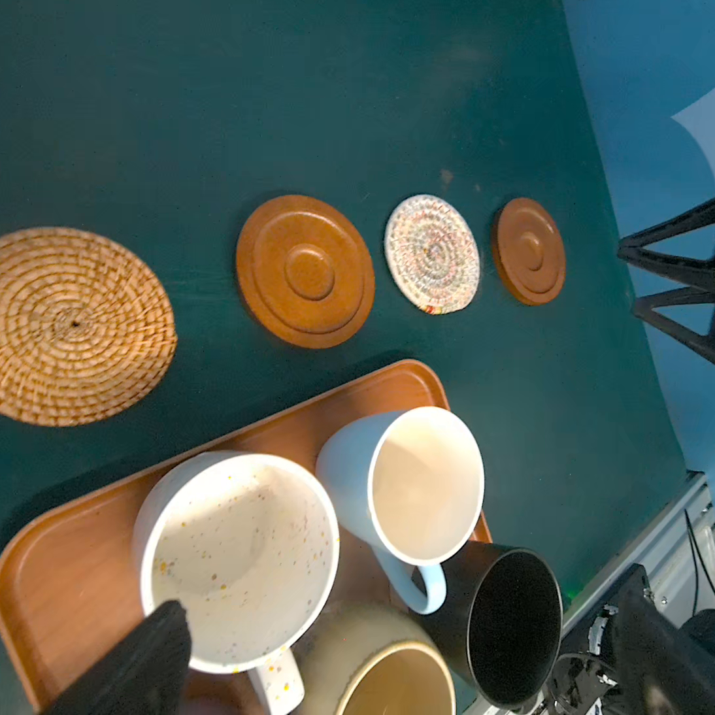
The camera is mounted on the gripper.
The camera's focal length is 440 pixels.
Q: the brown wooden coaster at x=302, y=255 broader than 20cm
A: No
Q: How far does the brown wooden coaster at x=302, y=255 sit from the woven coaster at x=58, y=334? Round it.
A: 16cm
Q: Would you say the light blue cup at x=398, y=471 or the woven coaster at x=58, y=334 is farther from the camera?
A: The light blue cup
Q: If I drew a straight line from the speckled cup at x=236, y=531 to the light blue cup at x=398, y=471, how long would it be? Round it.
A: 11cm
